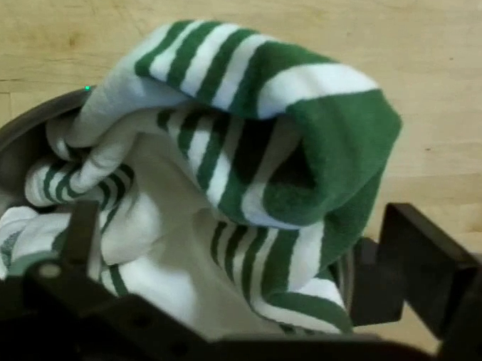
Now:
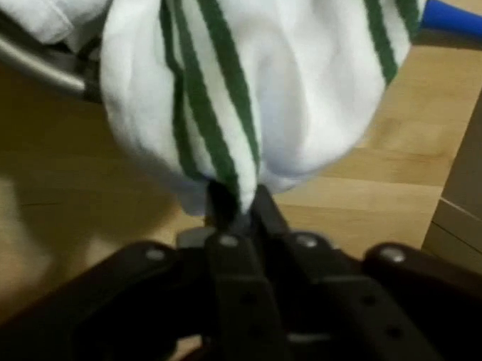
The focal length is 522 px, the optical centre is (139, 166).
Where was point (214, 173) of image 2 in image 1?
moved
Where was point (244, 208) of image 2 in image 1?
on the gripper
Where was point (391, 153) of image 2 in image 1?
out of view
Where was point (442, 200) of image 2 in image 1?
out of view
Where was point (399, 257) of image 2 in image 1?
on the gripper
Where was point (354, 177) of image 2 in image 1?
out of view
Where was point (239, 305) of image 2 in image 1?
on the gripper
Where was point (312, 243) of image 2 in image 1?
on the gripper
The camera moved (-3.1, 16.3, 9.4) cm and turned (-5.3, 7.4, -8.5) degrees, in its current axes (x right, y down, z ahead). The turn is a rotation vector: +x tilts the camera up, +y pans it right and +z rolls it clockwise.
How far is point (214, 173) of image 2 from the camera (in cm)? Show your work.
In image 1: it moved, so can't triangulate
Depth by eye: about 15.9 cm
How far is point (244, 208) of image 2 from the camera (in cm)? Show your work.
In image 1: it moves with the camera, so can't triangulate
Depth by eye: about 15.2 cm
